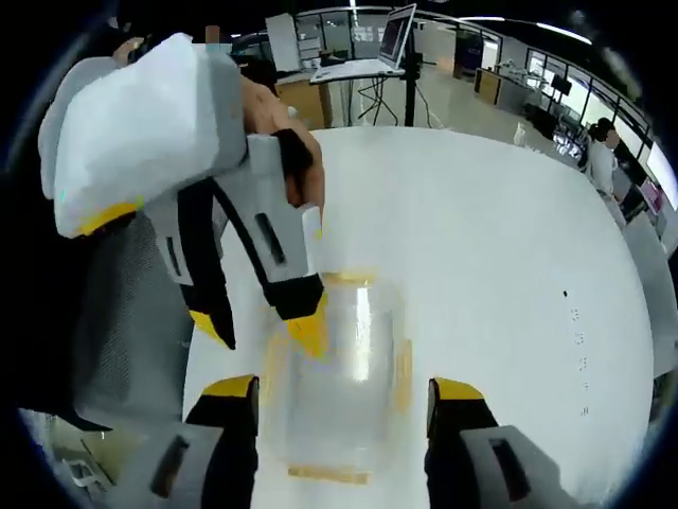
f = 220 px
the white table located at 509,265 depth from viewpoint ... 26.8 centimeters.
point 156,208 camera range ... 9.1 centimeters.
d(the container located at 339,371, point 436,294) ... 15.1 centimeters.
